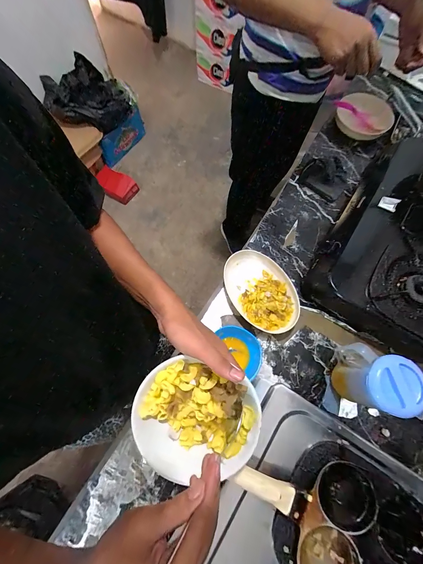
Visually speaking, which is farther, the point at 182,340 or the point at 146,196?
the point at 146,196

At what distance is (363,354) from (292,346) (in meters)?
0.19

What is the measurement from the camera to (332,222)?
2.509 feet

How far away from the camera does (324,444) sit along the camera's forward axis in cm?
46.1

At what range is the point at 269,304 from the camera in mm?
642

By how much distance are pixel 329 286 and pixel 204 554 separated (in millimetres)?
550

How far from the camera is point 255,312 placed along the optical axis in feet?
2.08

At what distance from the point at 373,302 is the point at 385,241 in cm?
16.8

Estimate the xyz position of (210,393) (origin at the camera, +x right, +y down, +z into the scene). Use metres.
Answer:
(-0.002, 0.142, 0.318)

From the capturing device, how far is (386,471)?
453 millimetres

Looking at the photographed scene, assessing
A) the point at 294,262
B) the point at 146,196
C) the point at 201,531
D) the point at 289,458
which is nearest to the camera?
the point at 201,531

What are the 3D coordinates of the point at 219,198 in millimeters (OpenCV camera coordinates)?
(60, -614, 1849)

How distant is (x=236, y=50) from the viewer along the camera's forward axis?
77.1cm

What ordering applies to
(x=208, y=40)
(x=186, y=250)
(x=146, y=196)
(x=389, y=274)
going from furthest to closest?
(x=208, y=40), (x=146, y=196), (x=186, y=250), (x=389, y=274)

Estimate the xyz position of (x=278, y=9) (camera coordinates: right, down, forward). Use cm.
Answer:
(14.5, -59.2, 54.5)

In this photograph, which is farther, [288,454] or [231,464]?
[288,454]

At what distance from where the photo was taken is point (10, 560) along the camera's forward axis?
0.23 metres

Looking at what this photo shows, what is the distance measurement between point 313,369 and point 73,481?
132.5 cm

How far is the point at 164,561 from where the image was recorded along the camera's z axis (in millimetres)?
192

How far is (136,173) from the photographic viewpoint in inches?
75.33

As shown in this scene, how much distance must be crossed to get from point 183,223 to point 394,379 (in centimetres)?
155.6

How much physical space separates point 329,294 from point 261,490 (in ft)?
1.41

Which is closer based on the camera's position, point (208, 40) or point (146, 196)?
point (146, 196)
